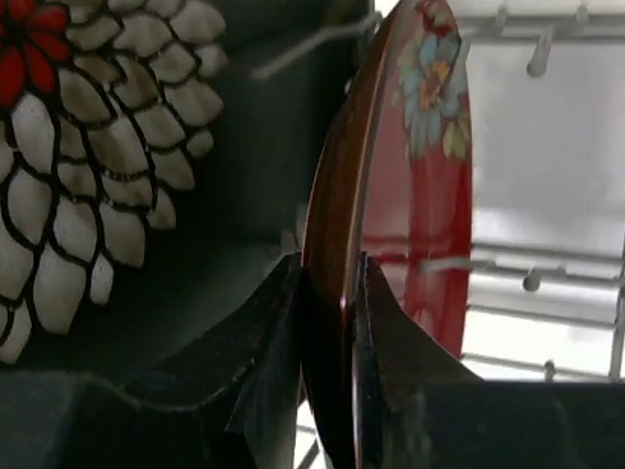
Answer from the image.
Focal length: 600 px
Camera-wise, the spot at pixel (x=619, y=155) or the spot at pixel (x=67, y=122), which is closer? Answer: spot at pixel (x=67, y=122)
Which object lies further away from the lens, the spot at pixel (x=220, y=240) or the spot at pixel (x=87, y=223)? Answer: spot at pixel (x=220, y=240)
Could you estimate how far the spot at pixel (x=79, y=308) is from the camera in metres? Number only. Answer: 0.154
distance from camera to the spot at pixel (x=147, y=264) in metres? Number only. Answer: 0.171
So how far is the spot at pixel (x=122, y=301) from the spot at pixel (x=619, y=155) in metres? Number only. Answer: 0.205
